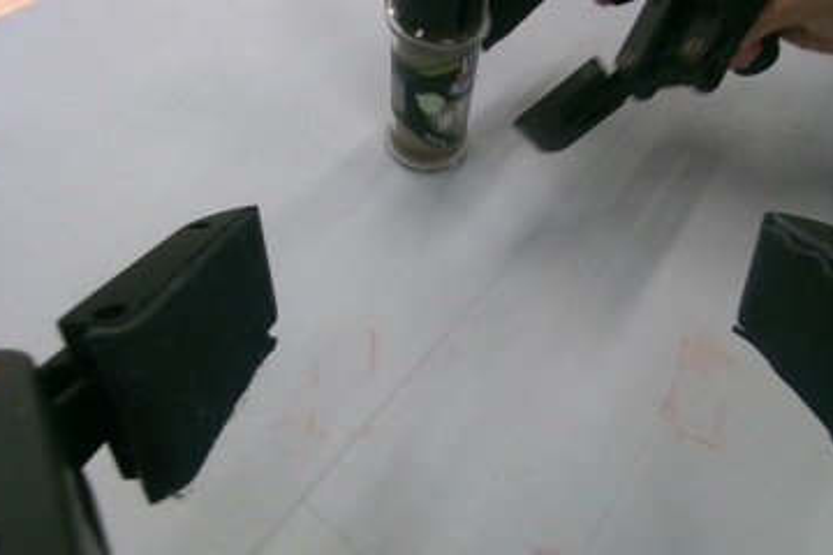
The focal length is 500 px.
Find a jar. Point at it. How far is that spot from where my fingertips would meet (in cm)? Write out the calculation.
Where the fingertips would meet: at (499, 256), depth ≈ 10.8 cm
Jar: at (436, 89), depth ≈ 21.0 cm
Ahead = object depth - fingertip depth = 21.0 - 10.8 = 10.2 cm
Right of the fingertips ≈ -2.2 cm
Down from the fingertips ≈ -7.4 cm
Distance = √(ahead² + right² + down²) = √(10.2² + (-2.2)² + (-7.4)²) = 12.8 cm
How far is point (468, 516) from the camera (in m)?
0.182
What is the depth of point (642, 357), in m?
0.223
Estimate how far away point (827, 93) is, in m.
0.335
